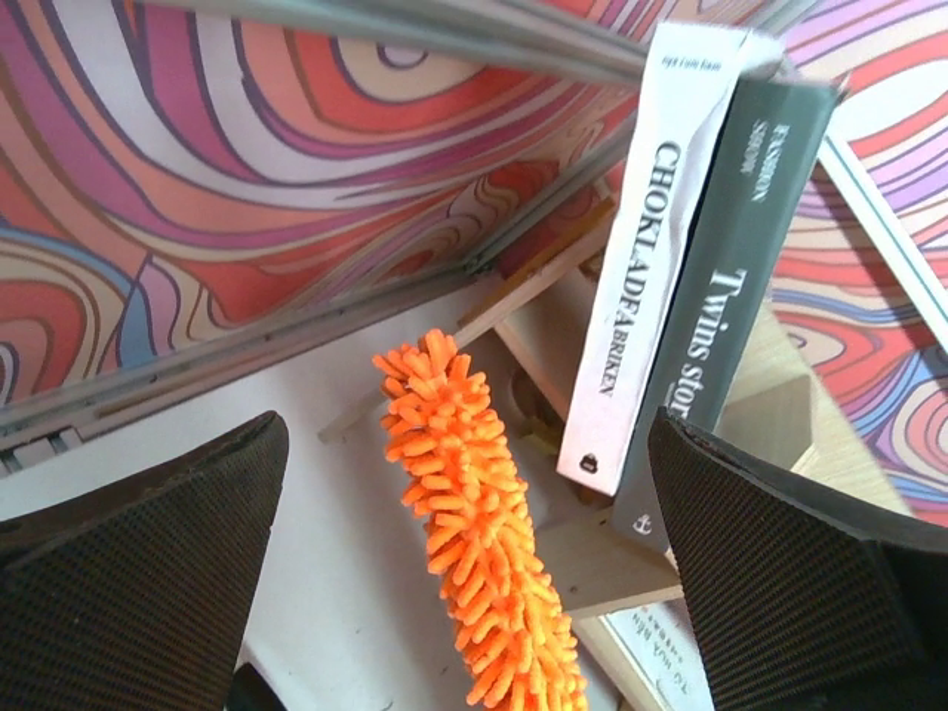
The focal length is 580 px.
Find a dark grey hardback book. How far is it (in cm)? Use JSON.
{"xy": [775, 125], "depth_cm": 23.8}
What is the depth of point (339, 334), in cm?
65.4
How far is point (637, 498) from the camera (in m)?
0.36
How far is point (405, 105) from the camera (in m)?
0.39
